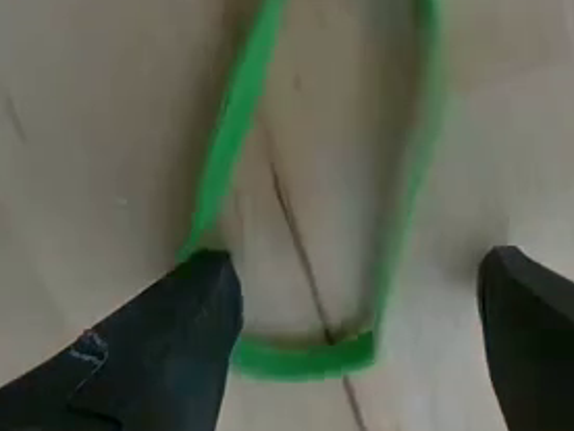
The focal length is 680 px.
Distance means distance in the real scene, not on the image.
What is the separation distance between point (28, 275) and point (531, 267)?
0.08 metres

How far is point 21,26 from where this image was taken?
9.2 cm

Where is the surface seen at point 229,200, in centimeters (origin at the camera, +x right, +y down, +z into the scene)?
(-0.9, -0.2, 10.5)

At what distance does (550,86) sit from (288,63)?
0.04 m

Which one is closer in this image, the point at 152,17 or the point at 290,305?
the point at 152,17

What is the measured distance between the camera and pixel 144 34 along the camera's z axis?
0.09 metres

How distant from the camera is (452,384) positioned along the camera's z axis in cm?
12.2

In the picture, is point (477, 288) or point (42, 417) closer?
point (42, 417)

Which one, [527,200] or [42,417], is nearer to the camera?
[42,417]

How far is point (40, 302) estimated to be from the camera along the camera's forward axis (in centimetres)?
11.0

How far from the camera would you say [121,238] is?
0.11 metres

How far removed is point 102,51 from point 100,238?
0.096 ft

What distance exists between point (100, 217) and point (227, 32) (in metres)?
0.04

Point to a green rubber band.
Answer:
(319,138)

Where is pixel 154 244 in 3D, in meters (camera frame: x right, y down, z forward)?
(-0.021, 0.004, 0.107)

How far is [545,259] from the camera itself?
11.2 cm

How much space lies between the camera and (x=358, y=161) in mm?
103

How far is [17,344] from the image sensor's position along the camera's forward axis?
0.11 metres
